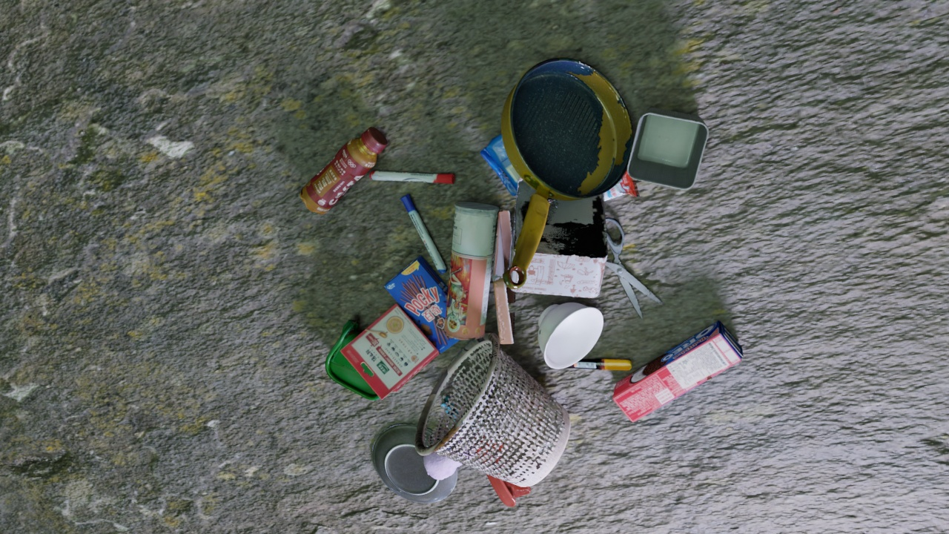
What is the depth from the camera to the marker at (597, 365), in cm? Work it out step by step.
Edge pixels: (571, 365), (632, 367)
True span across the line of sight ~ 10.1 cm
Span in the image = sqrt((632 - 571)**2 + (367 - 365)**2) = 61 px
Focal length ~ 680 px
Depth = focal length * true span / span in the image = 680 * 10.1 / 61 = 112.6 cm
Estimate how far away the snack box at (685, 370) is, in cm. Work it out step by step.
Edge pixels: (618, 407), (735, 338)
True span across the line of sight ~ 21.4 cm
Span in the image = sqrt((735 - 618)**2 + (407 - 338)**2) = 136 px
Depth = focal length * true span / span in the image = 680 * 21.4 / 136 = 107.0 cm
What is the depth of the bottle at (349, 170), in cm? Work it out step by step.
Edge pixels: (306, 206), (383, 132)
True span across the line of sight ~ 17.6 cm
Span in the image = sqrt((383 - 306)**2 + (206 - 132)**2) = 107 px
Depth = focal length * true span / span in the image = 680 * 17.6 / 107 = 111.9 cm
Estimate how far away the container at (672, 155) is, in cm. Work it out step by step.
Edge pixels: (676, 115), (661, 185)
True span across the line of sight ~ 9.8 cm
Span in the image = sqrt((676 - 661)**2 + (185 - 115)**2) = 72 px
Depth = focal length * true span / span in the image = 680 * 9.8 / 72 = 92.6 cm
